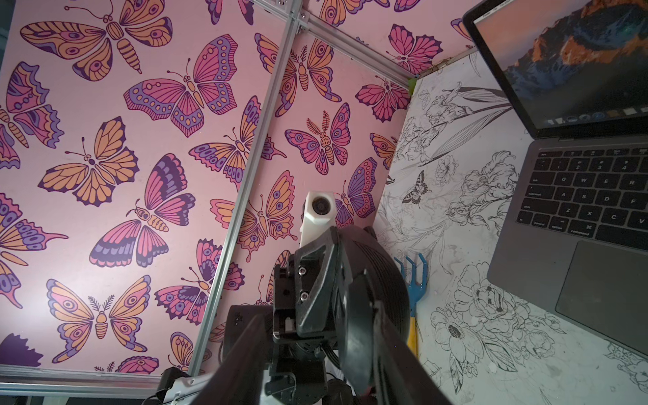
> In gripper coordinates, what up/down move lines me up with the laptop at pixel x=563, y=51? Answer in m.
0.110 metres up.
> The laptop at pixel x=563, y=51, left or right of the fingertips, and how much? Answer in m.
0.258 metres to the right.
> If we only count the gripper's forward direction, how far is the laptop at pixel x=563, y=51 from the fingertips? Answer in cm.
22.0 centimetres.
